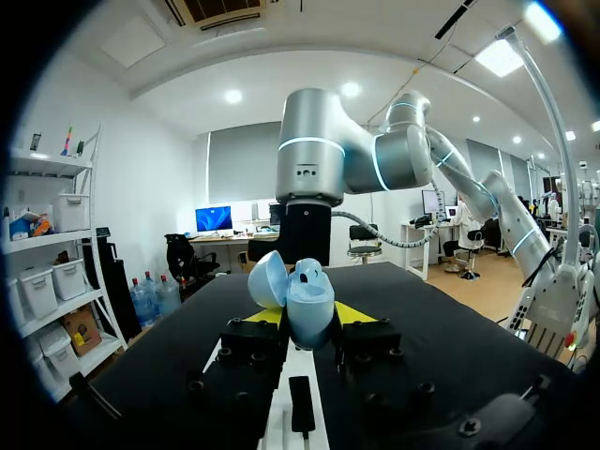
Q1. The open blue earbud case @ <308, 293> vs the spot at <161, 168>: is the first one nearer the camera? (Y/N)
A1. Y

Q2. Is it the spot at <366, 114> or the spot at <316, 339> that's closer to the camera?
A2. spot at <316, 339>

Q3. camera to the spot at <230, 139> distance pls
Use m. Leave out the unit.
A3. 2.77

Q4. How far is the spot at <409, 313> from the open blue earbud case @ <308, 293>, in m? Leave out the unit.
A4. 0.34

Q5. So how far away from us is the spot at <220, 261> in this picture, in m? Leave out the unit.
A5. 2.67

